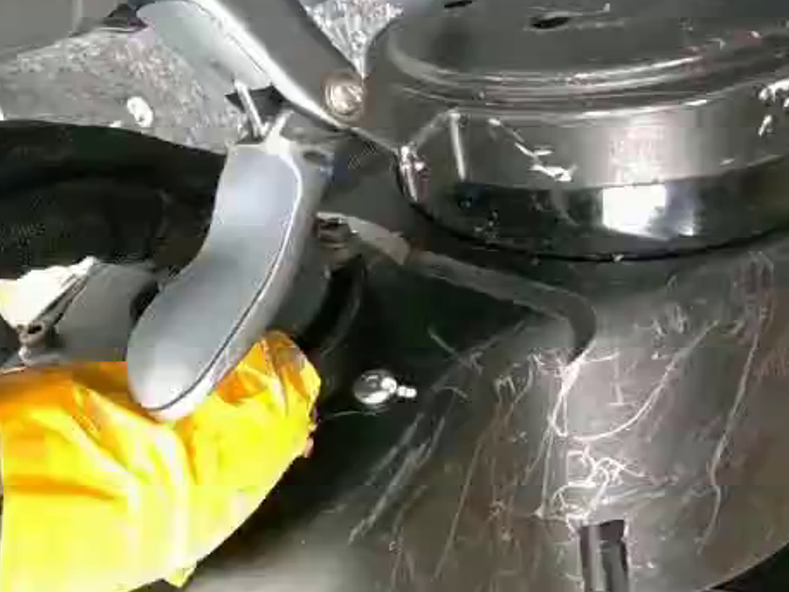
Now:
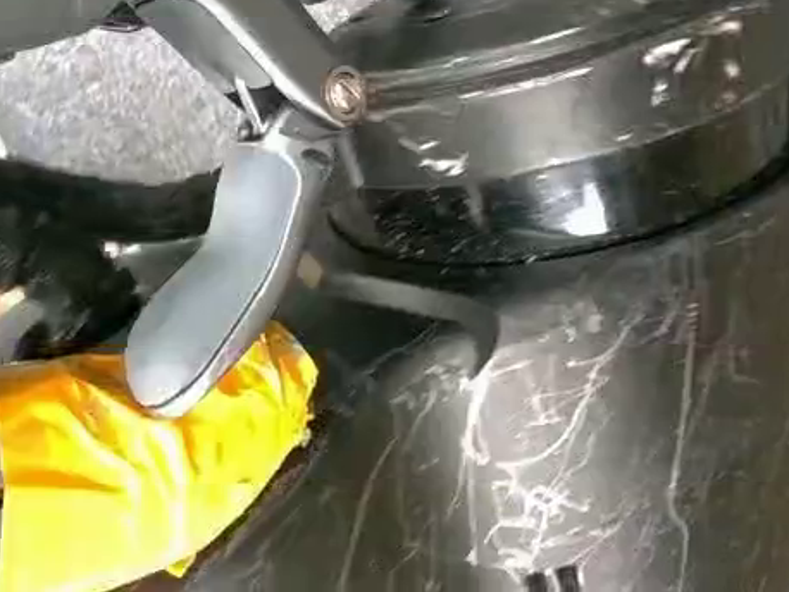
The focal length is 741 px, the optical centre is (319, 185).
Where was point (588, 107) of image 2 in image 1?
[702, 134]
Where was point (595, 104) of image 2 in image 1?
[708, 131]
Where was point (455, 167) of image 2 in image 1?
[564, 175]
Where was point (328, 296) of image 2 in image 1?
[420, 277]
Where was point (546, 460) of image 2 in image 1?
[618, 435]
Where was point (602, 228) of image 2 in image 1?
[687, 235]
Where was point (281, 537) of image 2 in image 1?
[410, 507]
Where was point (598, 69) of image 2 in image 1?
[716, 101]
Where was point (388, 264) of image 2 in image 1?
[479, 250]
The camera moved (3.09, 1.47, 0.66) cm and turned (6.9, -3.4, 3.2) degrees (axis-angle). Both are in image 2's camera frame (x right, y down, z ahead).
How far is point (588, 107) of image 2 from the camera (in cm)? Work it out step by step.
In image 1: (702, 134)
Lens distortion: small
Without the rotation = (702, 134) rotated by (-6.9, 3.4, -3.2) degrees = (757, 200)
Disparity in x = 757 - 588 = 169 px
Pixels from centre = 757 - 319 = 438 px
Depth = (focal length * move right - pixels from centre * move ahead) / disparity = (741 * 3.09 - 438 * 0.66) / 169 = (2289.69 - 289.08) / 169 = 2000.61 / 169 = 11.8 cm
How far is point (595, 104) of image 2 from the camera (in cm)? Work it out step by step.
In image 1: (708, 131)
Lens distortion: small
Without the rotation = (708, 131) rotated by (-6.9, 3.4, -3.2) degrees = (763, 196)
Disparity in x = 763 - 595 = 168 px
Pixels from centre = 763 - 319 = 444 px
Depth = (focal length * move right - pixels from centre * move ahead) / disparity = (741 * 3.09 - 444 * 0.66) / 168 = (2289.69 - 293.04) / 168 = 1996.65 / 168 = 11.9 cm
